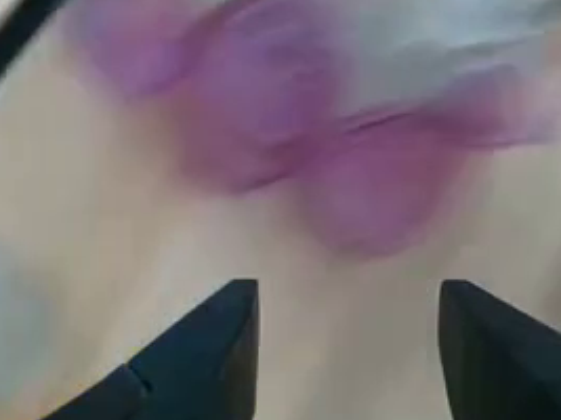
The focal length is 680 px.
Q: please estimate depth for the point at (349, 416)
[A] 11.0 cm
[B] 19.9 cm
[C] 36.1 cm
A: [C]
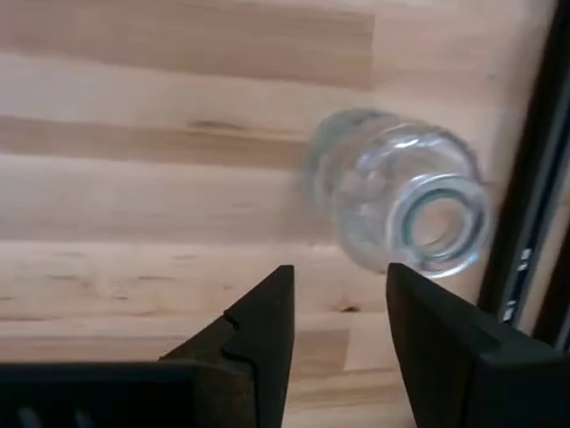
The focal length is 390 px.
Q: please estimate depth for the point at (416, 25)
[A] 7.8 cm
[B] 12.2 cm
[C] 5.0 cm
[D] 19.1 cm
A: [D]
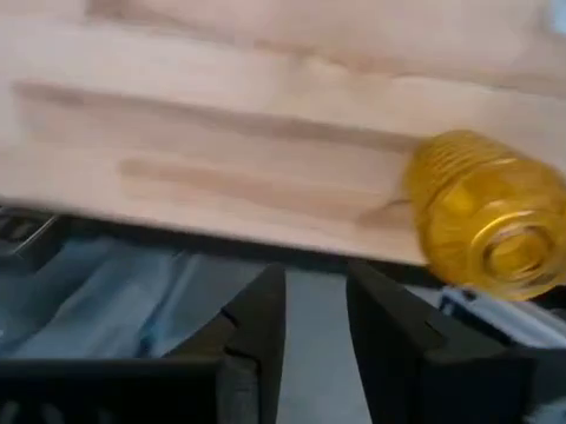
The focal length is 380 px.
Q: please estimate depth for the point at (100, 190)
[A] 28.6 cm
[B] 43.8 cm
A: [A]
